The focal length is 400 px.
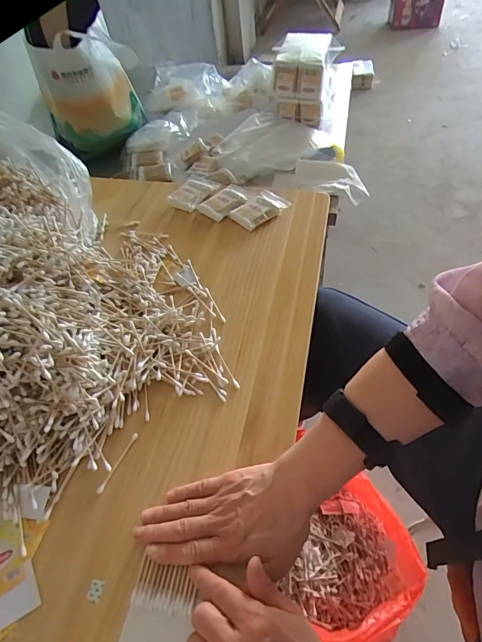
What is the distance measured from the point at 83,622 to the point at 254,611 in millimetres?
161

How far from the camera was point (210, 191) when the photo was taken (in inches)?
29.19

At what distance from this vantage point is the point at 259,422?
46.7 cm

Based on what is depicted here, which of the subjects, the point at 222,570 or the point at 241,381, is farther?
the point at 241,381

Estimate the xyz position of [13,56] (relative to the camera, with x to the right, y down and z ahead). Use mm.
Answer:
(-466, -542, 817)

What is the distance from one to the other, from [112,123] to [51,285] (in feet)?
1.927

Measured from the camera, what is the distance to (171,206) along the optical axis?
72.6cm

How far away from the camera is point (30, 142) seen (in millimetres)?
625

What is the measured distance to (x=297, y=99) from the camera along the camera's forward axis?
36.30 inches

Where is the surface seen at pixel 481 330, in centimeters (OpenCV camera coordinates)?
(17.5, 0.7, 29.1)

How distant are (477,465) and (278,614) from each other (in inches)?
11.50

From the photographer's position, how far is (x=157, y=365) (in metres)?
0.509

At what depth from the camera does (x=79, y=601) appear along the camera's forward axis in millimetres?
367

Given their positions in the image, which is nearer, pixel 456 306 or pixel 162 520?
pixel 456 306

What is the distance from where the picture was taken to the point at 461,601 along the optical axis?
411 millimetres

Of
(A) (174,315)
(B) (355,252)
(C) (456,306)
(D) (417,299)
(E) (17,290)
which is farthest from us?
(B) (355,252)

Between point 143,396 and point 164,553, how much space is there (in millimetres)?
179

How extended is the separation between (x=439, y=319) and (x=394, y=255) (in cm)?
107.9

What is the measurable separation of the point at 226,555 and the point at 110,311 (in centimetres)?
33.1

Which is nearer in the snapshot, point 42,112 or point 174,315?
point 174,315

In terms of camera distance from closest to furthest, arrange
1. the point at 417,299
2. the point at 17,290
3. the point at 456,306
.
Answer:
the point at 456,306, the point at 17,290, the point at 417,299

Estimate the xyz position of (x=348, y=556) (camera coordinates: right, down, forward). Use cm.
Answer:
(19.2, 41.9, 71.1)

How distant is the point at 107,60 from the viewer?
830mm
